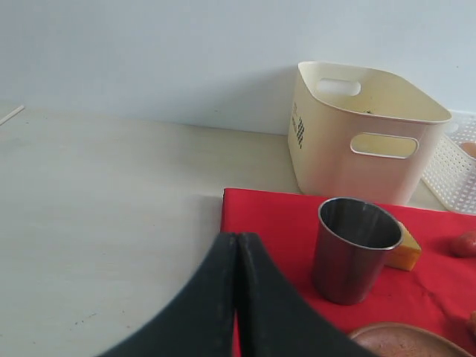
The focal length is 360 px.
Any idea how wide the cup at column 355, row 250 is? Roughly 2.5 in
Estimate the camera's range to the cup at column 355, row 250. Roughly 12.2 in
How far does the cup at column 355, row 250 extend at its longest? Roughly 3.8 in
